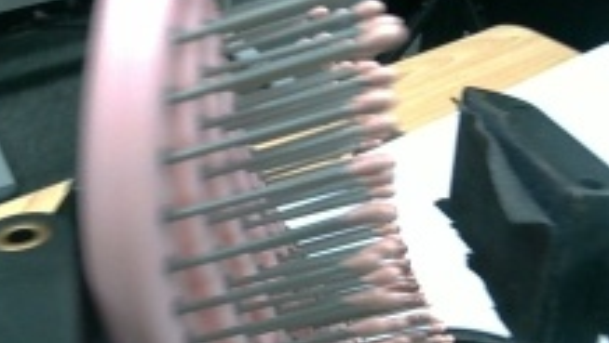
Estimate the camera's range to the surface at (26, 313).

6.4cm

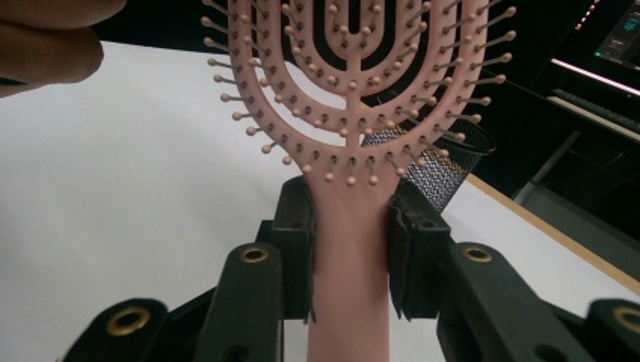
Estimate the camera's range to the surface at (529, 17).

129.3cm

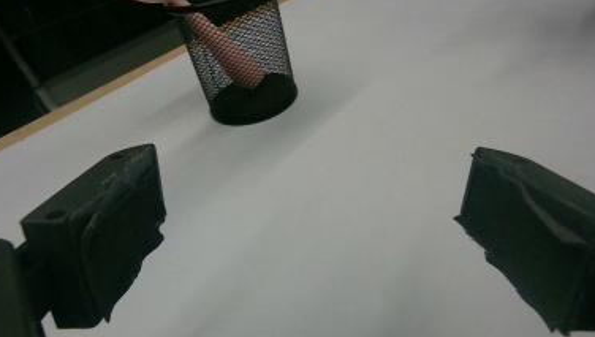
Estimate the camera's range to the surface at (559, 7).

35.7cm

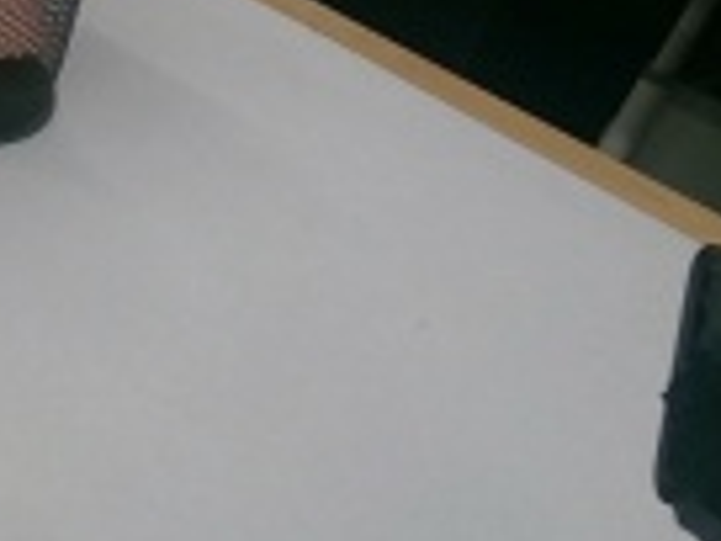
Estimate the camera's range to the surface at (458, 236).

38.4cm

